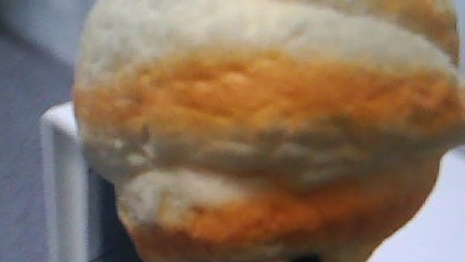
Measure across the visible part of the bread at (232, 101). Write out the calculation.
True size ≈ 7.6 cm
Endpoints: (89, 158), (454, 15)
Size in pixels = √((454 - 89)² + (158 - 15)²) = 392 px
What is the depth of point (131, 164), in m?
0.109
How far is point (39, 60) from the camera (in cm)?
94.8
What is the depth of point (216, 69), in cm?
9.8
